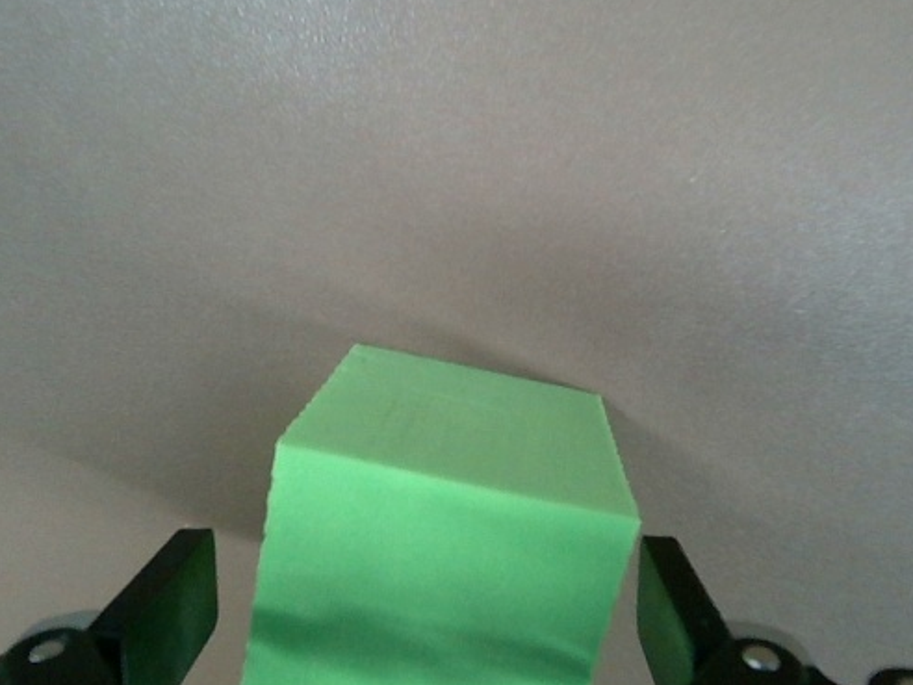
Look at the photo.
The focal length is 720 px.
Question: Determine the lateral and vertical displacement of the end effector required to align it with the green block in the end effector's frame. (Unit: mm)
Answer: right by 7, then up by 30

